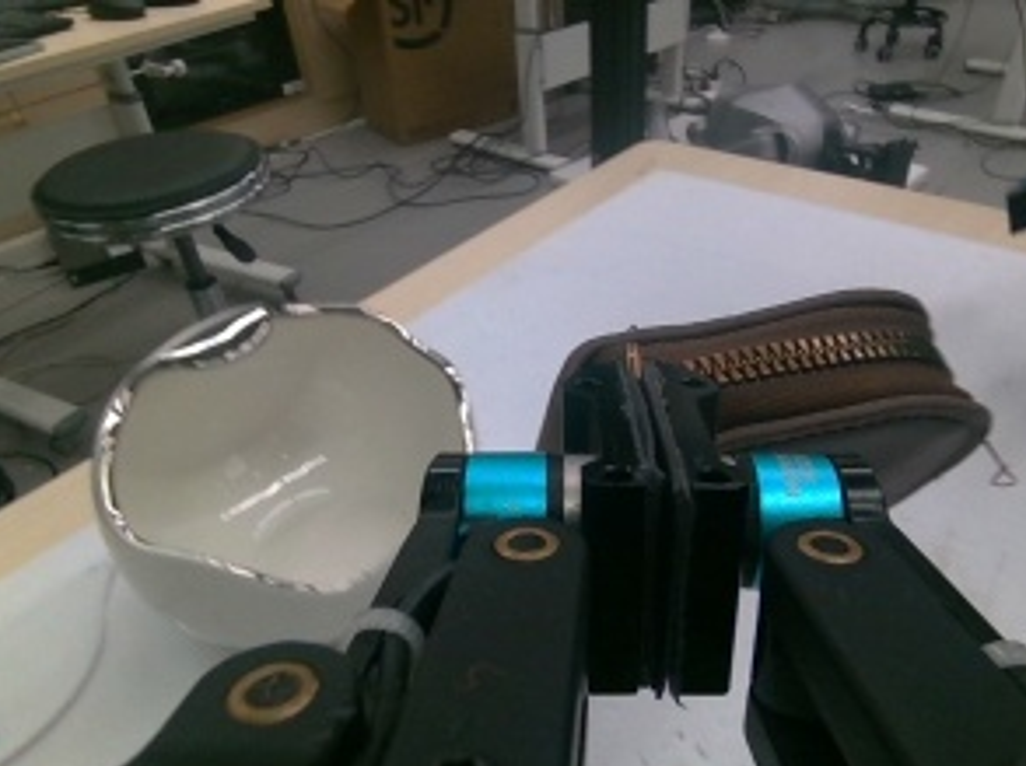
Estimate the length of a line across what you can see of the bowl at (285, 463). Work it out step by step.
Real size: about 13.4 cm
Opposite edges: (164, 616), (360, 313)
Size in pixels = sqrt((360 - 164)^2 + (616 - 313)^2) = 361 px
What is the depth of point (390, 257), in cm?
200.7
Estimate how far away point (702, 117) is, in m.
2.598
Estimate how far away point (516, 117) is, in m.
2.808
